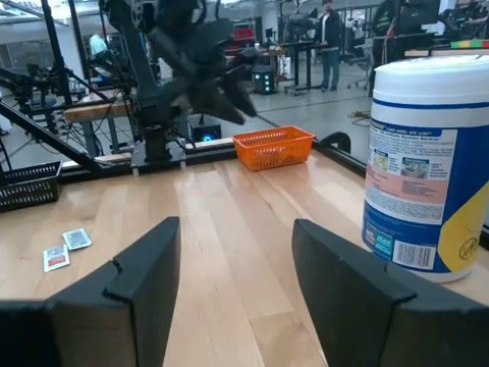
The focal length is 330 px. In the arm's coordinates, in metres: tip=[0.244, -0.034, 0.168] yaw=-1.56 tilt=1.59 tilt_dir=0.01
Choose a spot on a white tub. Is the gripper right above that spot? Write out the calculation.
White tub: at (434, 162)
Where the gripper would land: below the picture
Gap right in the picture ≈ 0.189 m
Gap up in the picture ≈ 0.183 m
Picture right, in the arm's axes = (cos(yaw), sin(yaw)) = (cos(-1.56), sin(-1.56)) = (0.011, -1.000)
Picture up, in the arm's axes = (-sin(yaw), cos(yaw)) = (1.000, 0.011)
Move = gap right × picture right + gap up × picture up = 0.189 × (0.011, -1.000) + 0.183 × (1.000, 0.011) = (0.185, -0.187) m
Target = tip + move = (0.244, -0.034) + (0.185, -0.187) = (0.429, -0.221) m
Length of the move = √(0.185² + (-0.187)²) = 0.263 m
Lined up (within 0.02 m)? 0.263 ≥ 0.02, so no
